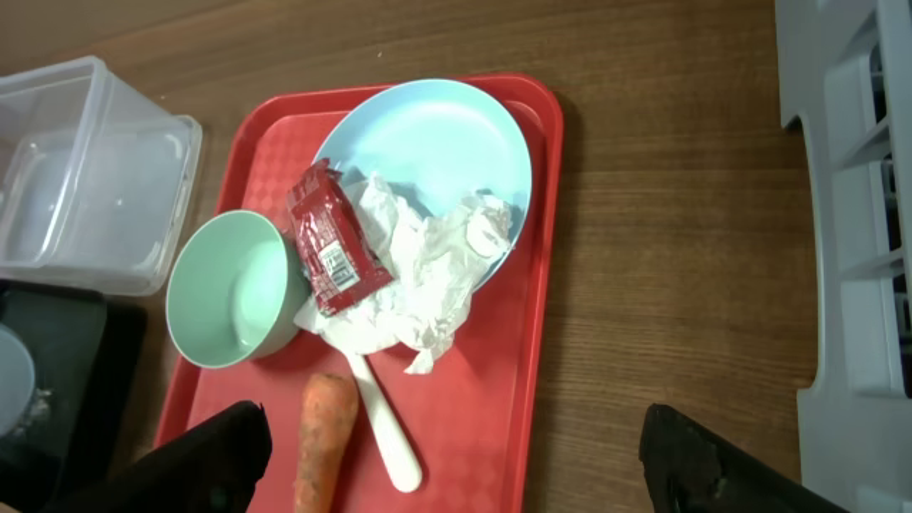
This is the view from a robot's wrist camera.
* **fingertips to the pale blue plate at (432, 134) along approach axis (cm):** 29.5
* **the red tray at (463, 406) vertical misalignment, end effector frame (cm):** down: 14.5
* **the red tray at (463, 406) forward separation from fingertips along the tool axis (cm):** 16.3
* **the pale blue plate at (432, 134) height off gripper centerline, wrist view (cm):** up: 0.7
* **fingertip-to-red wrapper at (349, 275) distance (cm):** 23.2
